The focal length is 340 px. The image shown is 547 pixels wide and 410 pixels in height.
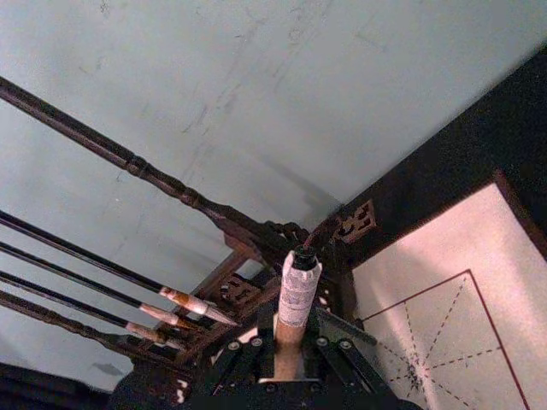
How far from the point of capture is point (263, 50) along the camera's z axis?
277 millimetres

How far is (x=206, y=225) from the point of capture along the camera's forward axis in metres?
0.43

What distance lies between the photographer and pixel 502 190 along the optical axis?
0.22 metres

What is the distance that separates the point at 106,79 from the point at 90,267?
0.32 metres

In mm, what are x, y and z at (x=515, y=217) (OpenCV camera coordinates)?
(148, 7, 203)

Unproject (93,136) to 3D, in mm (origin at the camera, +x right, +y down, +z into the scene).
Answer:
(-113, -44, 212)

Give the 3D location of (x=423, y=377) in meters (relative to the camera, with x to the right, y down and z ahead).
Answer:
(0.093, 0.105, 0.204)

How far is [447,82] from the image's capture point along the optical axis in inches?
11.11

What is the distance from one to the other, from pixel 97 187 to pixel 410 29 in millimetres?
361

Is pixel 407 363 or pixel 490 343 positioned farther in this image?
pixel 407 363

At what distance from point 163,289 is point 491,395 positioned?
9.50 inches

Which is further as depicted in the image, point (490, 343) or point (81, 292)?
point (81, 292)

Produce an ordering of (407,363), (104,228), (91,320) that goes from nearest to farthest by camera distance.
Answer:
(407,363)
(104,228)
(91,320)

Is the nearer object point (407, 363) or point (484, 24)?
point (407, 363)

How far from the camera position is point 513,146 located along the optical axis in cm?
23.3

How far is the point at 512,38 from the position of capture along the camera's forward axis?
0.26m

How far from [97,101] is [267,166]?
17.6 cm

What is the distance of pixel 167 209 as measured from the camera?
1.357 feet

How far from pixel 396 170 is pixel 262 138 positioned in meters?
0.14

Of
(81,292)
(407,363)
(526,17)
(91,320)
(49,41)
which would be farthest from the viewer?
(91,320)

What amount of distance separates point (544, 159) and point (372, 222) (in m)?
0.14

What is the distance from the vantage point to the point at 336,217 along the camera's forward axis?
1.246 ft

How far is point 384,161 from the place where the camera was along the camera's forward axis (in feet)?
1.12
